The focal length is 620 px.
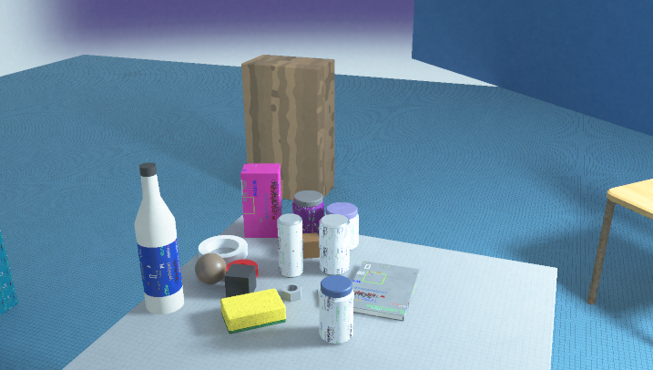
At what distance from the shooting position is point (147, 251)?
1.161 metres

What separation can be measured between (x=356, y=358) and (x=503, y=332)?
0.290 m

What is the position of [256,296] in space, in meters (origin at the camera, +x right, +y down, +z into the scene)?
(-0.138, 0.220, 1.207)

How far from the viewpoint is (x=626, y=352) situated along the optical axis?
6.790 ft

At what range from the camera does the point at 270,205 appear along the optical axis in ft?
4.857

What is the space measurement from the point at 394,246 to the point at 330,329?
1.354 feet

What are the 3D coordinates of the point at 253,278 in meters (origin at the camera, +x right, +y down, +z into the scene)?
(-0.152, 0.195, 1.282)

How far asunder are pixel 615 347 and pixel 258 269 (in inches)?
54.74

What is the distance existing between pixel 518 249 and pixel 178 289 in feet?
6.253

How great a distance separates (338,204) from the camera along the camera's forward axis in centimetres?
146.3

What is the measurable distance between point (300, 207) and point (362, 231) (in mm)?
1468

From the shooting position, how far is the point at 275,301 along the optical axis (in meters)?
1.192

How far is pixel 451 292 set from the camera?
128.4 cm

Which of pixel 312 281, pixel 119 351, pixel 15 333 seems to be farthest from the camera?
pixel 15 333

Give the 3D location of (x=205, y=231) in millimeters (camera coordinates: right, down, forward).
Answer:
(-572, 221, 2899)

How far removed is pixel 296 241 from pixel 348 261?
130 mm

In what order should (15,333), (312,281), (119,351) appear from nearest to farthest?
(119,351)
(312,281)
(15,333)

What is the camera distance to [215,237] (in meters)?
1.466

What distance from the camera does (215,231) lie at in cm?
289.9

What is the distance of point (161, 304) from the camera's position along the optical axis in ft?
3.953

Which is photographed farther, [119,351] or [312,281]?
[312,281]

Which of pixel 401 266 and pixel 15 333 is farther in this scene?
pixel 15 333
